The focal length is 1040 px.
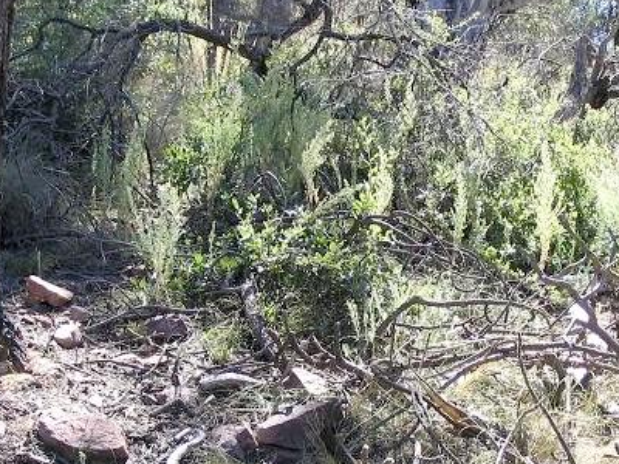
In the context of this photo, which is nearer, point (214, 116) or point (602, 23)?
point (214, 116)

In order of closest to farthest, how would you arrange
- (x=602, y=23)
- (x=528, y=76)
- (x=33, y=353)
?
(x=33, y=353) < (x=528, y=76) < (x=602, y=23)

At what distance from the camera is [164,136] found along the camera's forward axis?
6.31m

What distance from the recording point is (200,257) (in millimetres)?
4410

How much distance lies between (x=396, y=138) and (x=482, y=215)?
768mm

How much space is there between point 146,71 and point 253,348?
134 inches

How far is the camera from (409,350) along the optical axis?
3.84 m

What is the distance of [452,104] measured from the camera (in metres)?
5.97

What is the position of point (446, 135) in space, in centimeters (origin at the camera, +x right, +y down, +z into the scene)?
(78, -55, 591)

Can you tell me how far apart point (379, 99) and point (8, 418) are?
143 inches

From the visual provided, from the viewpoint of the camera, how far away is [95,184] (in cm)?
548

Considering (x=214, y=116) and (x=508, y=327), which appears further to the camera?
(x=214, y=116)

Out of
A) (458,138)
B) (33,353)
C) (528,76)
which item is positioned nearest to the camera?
(33,353)

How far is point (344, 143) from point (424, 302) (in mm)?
2551

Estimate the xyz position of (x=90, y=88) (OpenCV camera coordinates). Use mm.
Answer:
(-1240, -810, 6042)

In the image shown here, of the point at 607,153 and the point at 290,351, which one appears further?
the point at 607,153

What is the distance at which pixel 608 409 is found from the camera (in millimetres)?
3440

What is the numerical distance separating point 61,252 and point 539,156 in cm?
270

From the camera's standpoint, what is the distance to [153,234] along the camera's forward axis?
4430 mm

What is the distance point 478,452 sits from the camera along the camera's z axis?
3.29 meters

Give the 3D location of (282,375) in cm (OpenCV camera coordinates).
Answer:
(-10, 51, 373)

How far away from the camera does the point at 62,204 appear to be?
5.21 m

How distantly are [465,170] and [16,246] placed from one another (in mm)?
2259
